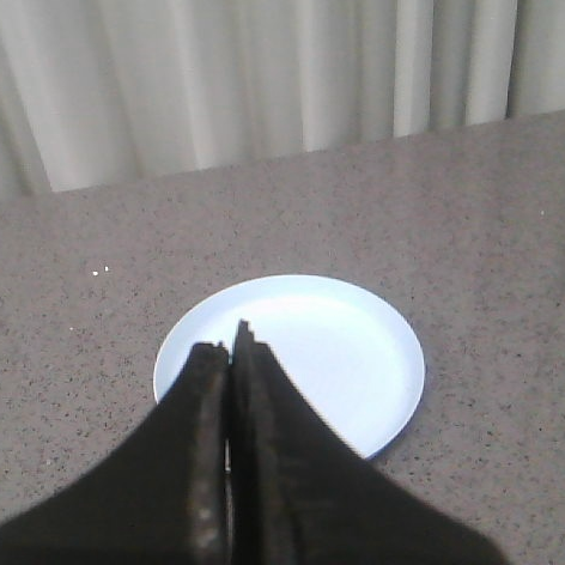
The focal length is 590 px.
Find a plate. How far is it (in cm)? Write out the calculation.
Position in the image: (342, 344)
Endpoints: (178, 321), (422, 387)
Span in the image = √((422 - 178)² + (387 - 321)²) = 253 px
Actual span ≈ 18.5 cm
Distance from the camera = focal length · actual span / span in the image = 590 · 18.5 / 253 = 43.1 cm
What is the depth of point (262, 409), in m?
0.087
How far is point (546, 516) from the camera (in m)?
0.317
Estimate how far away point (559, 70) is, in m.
0.684
